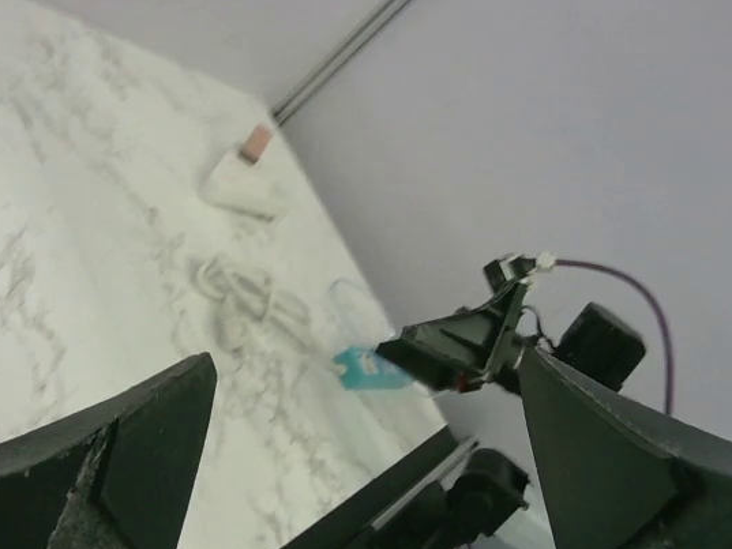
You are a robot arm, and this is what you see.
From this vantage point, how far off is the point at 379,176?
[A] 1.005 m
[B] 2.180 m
A
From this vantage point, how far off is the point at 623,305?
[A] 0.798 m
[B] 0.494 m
A
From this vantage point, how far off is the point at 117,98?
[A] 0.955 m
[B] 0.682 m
B
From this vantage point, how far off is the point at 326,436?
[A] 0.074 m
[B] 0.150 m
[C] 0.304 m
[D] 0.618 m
D
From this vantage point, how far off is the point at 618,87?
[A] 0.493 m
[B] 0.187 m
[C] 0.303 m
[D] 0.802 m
D
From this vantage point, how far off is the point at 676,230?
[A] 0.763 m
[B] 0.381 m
A
